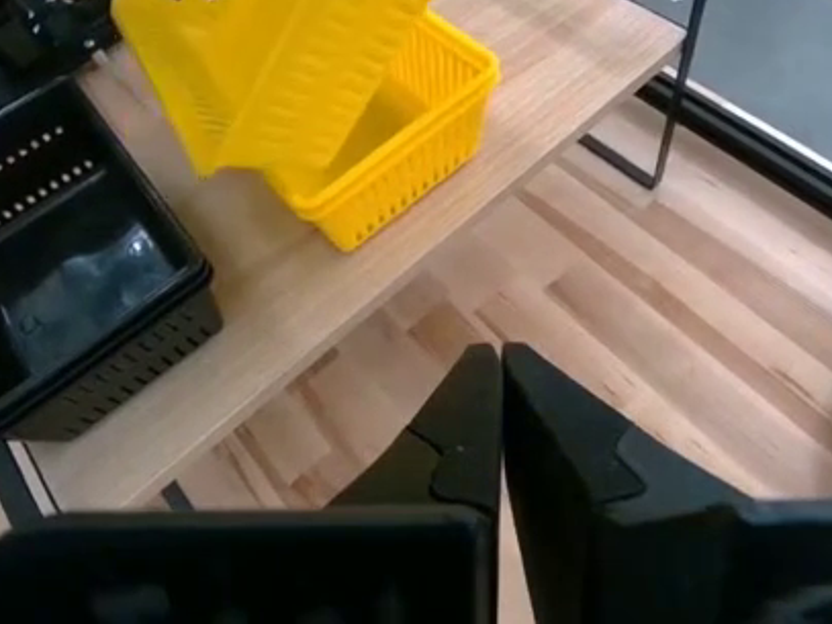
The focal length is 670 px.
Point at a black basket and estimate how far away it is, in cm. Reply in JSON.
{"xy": [43, 266], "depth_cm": 33.8}
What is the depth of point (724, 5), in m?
1.776
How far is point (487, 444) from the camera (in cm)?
7.1
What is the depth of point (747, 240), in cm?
47.4
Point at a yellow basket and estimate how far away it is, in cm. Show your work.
Location: (416, 136)
Endpoints: (313, 221), (483, 49)
Size in pixels = √((483 − 313)² + (221 − 49)²) = 242 px
Physical size ≈ 11.0 cm
Distance from the camera = focal length × physical size / size in pixels = 670 × 11.0 / 242 = 30.5 cm
